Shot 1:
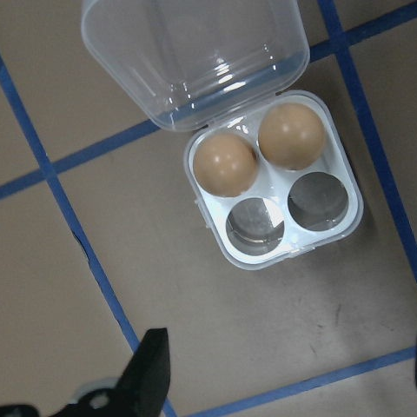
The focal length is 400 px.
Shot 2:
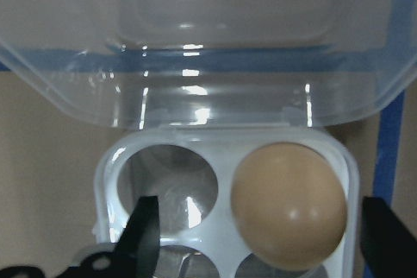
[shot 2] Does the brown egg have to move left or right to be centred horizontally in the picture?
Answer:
left
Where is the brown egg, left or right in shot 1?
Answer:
right
